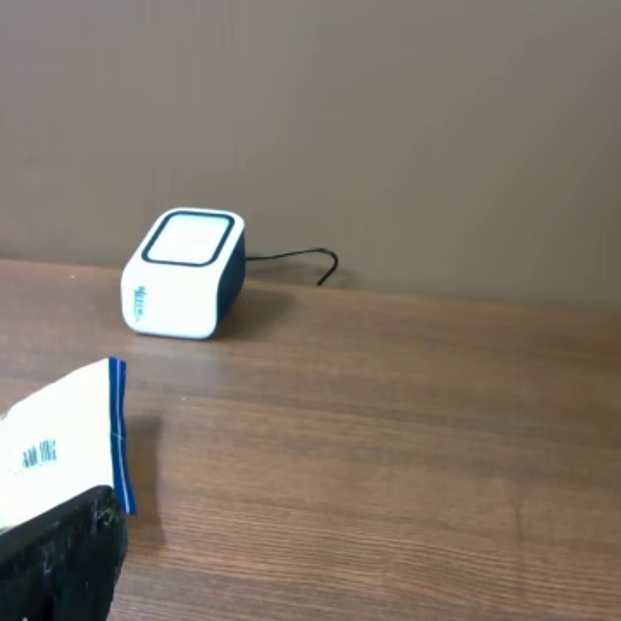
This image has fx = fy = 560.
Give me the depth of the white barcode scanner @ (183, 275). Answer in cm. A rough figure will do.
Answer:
49
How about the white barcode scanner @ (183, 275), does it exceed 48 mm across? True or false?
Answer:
True
